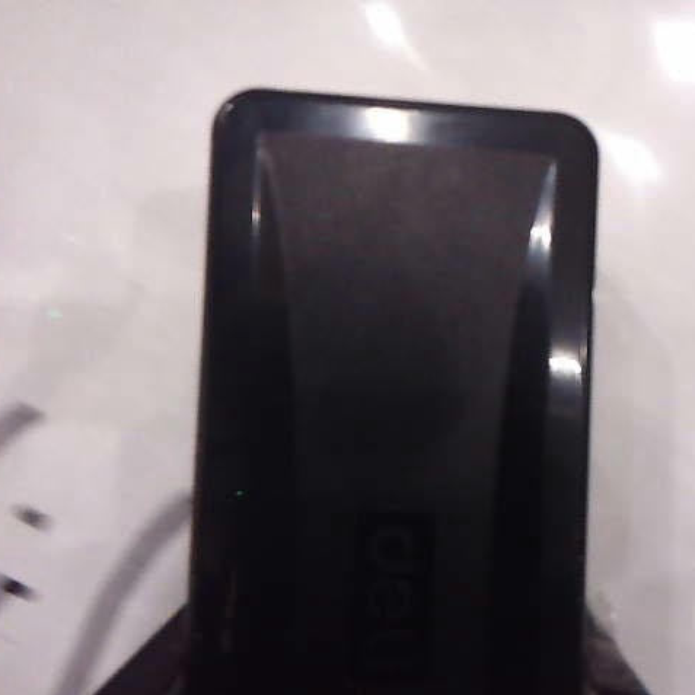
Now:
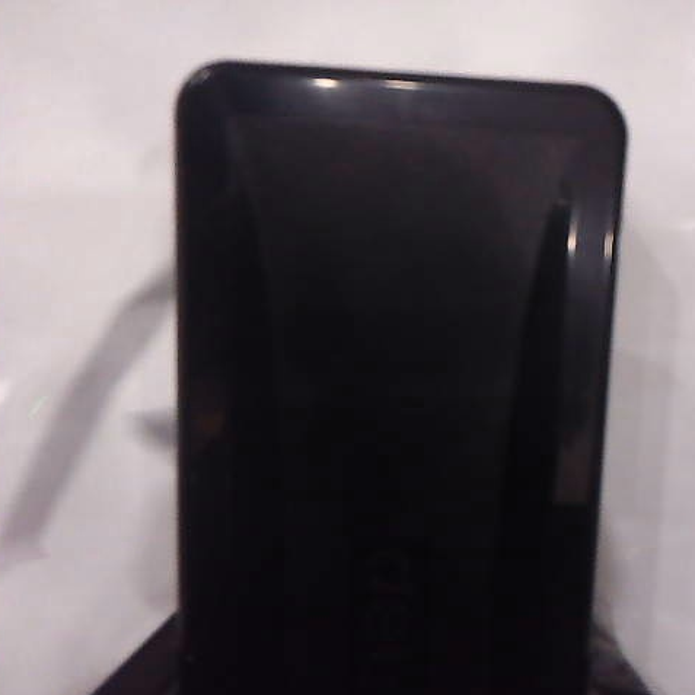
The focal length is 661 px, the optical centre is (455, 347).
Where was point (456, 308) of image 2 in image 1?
moved
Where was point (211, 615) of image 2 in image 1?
on the gripper
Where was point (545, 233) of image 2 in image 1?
moved
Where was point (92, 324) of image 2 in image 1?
out of view
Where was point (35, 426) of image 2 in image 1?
out of view
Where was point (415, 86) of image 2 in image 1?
moved
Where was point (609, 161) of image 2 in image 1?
on the gripper
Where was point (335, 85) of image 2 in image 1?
moved
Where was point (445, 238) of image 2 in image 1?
moved
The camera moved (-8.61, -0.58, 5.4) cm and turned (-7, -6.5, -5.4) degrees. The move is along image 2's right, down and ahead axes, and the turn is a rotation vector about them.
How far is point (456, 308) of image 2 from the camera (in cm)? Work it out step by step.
Match in image 1: it moved, so can't triangulate
Depth by eye ≈ 6.9 cm
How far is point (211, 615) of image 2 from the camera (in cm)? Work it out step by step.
Match in image 1: it moves with the camera, so can't triangulate
Depth by eye ≈ 7.0 cm
